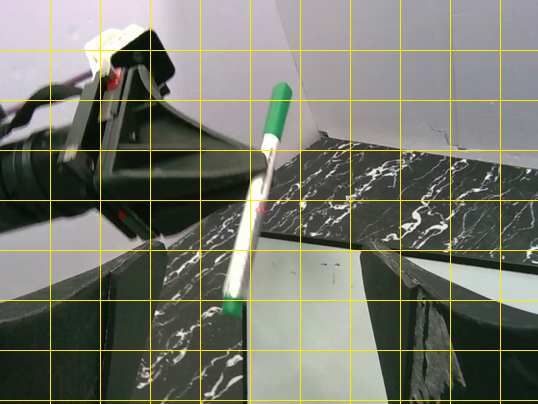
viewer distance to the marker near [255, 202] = 18.0cm
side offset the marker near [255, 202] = left: 0.4cm
